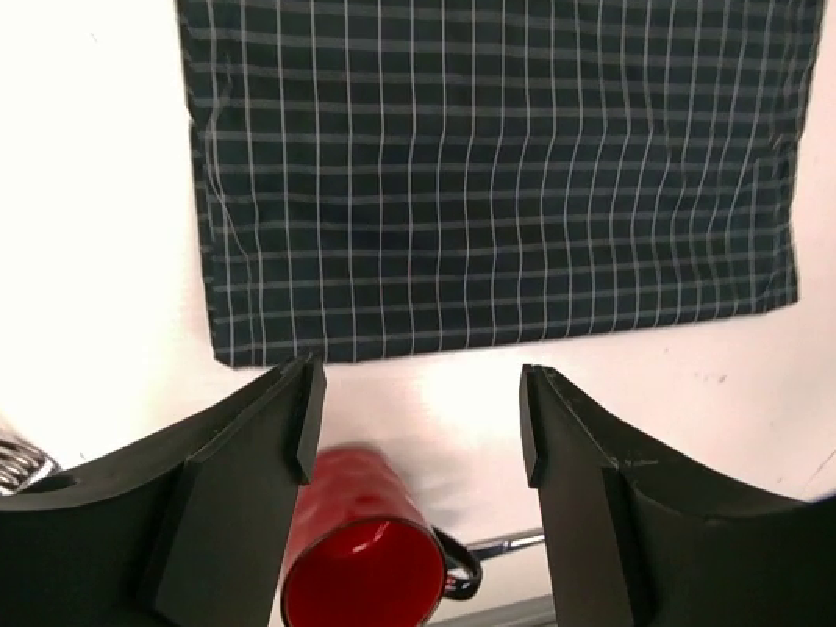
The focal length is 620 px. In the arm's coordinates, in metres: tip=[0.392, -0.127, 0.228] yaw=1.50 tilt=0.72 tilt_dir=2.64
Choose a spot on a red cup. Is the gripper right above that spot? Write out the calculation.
Red cup: pixel (367, 566)
Going straight down, the gripper lands at: (305, 252)
Offset right in the picture ≈ 0.028 m
Offset up in the picture ≈ -0.199 m
Picture right, in the arm's axes = (cos(yaw), sin(yaw)) = (cos(1.50), sin(1.50)) = (0.071, 0.997)
Picture up, in the arm's axes = (-sin(yaw), cos(yaw)) = (-0.997, 0.071)
Move = offset right × picture right + offset up × picture up = 0.028 × (0.071, 0.997) + (-0.199) × (-0.997, 0.071) = (0.200, 0.014) m
Goal = tip + move = (0.392, -0.127) + (0.200, 0.014) = (0.592, -0.113) m
Distance to move = √(0.200² + 0.014²) = 0.200 m
Lined up (within 0.02 m)? 0.200 ≥ 0.02, so no
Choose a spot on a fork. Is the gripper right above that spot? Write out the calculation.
Fork: pixel (2, 458)
Going straight down, the gripper lands at: (305, 252)
Offset right in the picture ≈ -0.163 m
Offset up in the picture ≈ -0.104 m
Picture right, in the arm's axes = (cos(yaw), sin(yaw)) = (cos(1.50), sin(1.50)) = (0.071, 0.997)
Picture up, in the arm's axes = (-sin(yaw), cos(yaw)) = (-0.997, 0.071)
Move = offset right × picture right + offset up × picture up = -0.163 × (0.071, 0.997) + (-0.104) × (-0.997, 0.071) = (0.092, -0.170) m
Goal = tip + move = (0.392, -0.127) + (0.092, -0.170) = (0.484, -0.297) m
Distance to move = √(0.092² + (-0.170)²) = 0.193 m
Lined up (within 0.02 m)? 0.193 ≥ 0.02, so no
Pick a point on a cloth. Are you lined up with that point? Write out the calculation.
Cloth: pixel (471, 136)
Going straight down, the gripper lands at: (305, 252)
Offset right in the picture ≈ 0.096 m
Offset up in the picture ≈ 0.063 m
Picture right, in the arm's axes = (cos(yaw), sin(yaw)) = (cos(1.50), sin(1.50)) = (0.071, 0.997)
Picture up, in the arm's axes = (-sin(yaw), cos(yaw)) = (-0.997, 0.071)
Move = offset right × picture right + offset up × picture up = 0.096 × (0.071, 0.997) + 0.063 × (-0.997, 0.071) = (-0.056, 0.100) m
Goal = tip + move = (0.392, -0.127) + (-0.056, 0.100) = (0.336, -0.027) m
Distance to move = √((-0.056)² + 0.100²) = 0.115 m
Lined up (within 0.02 m)? 0.115 ≥ 0.02, so no
